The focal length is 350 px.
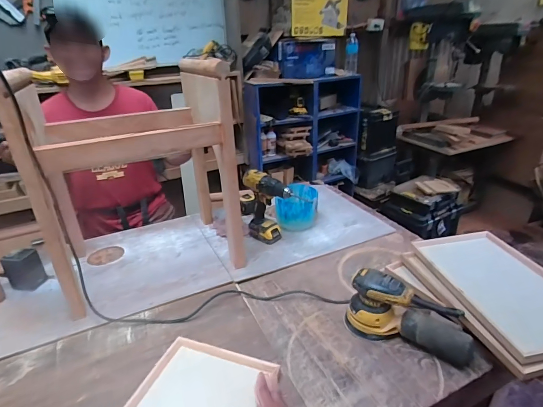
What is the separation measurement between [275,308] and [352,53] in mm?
2054

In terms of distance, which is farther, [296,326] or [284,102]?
[284,102]

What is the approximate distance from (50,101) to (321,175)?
1881 millimetres

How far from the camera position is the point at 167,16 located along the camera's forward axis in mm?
1991

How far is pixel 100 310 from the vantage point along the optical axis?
0.877m

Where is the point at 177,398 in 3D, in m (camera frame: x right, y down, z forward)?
(-0.176, 0.366, 0.647)

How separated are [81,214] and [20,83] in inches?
27.44

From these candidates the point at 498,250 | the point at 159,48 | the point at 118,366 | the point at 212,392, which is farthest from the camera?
the point at 159,48

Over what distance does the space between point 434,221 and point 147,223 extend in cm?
203.2

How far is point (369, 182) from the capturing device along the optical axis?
2797mm

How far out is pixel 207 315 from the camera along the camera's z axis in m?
0.851

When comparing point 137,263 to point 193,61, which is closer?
point 193,61

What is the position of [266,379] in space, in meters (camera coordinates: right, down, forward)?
(-0.010, 0.328, 0.642)

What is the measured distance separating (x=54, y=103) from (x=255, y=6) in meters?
1.385

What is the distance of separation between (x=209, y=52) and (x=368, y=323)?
5.975 ft

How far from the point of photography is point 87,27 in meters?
1.115

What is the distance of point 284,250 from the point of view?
3.608 ft

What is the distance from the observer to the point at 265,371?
26.38 inches

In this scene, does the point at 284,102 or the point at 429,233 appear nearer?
the point at 284,102

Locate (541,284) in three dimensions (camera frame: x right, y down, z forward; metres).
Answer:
(0.634, 0.190, 0.813)

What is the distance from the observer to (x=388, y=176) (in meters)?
2.787

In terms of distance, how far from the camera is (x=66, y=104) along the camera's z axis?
3.990 ft

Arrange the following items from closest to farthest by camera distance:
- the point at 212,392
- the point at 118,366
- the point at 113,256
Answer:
the point at 212,392 → the point at 118,366 → the point at 113,256
